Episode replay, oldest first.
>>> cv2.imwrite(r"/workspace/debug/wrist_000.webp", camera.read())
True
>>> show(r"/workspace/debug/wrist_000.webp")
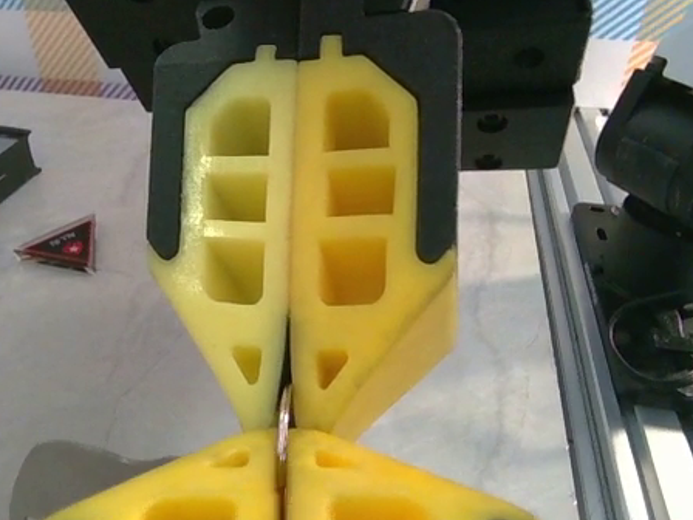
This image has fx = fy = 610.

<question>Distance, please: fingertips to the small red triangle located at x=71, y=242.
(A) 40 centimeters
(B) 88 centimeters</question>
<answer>(A) 40 centimeters</answer>
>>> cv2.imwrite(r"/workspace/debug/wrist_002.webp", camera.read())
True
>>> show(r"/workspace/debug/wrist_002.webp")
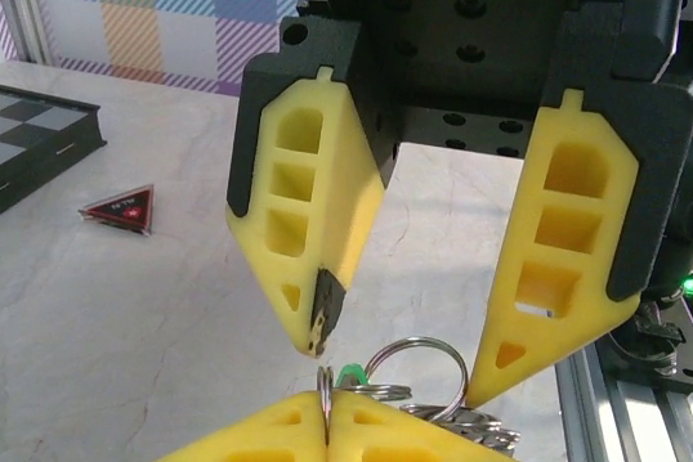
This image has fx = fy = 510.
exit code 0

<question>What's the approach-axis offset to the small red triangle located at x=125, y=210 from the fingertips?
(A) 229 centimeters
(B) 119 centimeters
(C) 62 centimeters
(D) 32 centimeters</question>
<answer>(D) 32 centimeters</answer>
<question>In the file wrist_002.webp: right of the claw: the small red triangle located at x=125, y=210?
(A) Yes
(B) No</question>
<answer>(B) No</answer>
